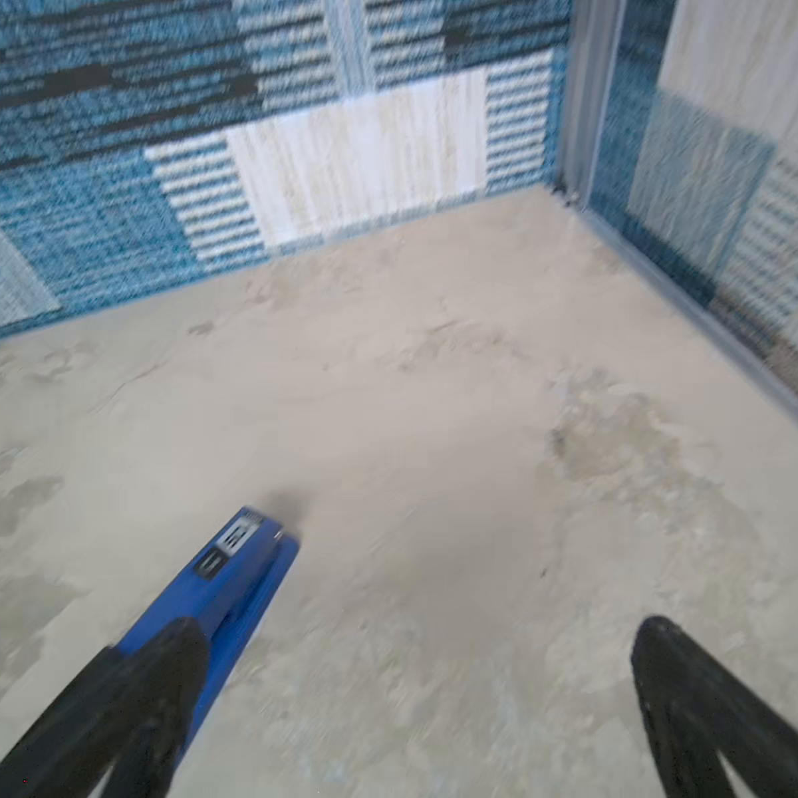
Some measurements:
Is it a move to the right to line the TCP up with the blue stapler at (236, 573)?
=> no
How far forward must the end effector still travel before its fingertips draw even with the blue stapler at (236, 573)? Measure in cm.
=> 10.1
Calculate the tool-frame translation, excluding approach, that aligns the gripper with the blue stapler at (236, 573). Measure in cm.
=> 8.9 left, then 8.7 down
